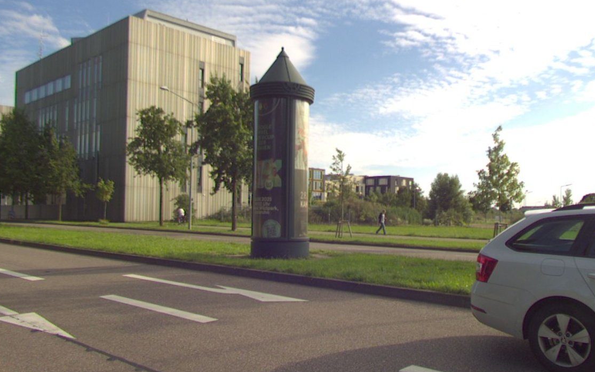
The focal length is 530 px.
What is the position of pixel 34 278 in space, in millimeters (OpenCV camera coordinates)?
(-5532, 1901, 11688)

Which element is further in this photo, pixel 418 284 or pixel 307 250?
pixel 307 250

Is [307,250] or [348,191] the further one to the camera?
[348,191]

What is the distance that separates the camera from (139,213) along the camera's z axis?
63979 millimetres

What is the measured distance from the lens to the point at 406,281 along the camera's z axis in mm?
8739

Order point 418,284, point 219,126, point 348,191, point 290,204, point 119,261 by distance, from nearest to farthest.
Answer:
1. point 418,284
2. point 290,204
3. point 119,261
4. point 348,191
5. point 219,126

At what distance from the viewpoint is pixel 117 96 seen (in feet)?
215

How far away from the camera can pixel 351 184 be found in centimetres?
2997

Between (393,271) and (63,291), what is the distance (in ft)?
19.6

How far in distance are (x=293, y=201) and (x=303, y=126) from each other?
1.90m

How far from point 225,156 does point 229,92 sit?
4531mm

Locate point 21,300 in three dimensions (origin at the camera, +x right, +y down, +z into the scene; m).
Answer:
(-4.36, 1.77, 8.80)

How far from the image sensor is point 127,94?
63.7m

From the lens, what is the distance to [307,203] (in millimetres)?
13852

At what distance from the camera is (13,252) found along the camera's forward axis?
60.6 feet

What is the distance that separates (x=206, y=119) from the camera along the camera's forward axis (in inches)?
1422

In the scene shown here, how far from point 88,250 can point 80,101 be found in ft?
201

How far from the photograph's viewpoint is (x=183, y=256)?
1362 cm

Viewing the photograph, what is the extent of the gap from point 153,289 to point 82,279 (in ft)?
7.64

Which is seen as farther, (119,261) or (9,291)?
(119,261)

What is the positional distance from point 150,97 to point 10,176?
1741cm

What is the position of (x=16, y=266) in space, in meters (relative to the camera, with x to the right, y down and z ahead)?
(-7.10, 2.01, 14.09)

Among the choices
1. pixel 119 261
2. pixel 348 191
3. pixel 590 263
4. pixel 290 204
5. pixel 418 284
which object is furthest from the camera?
pixel 348 191
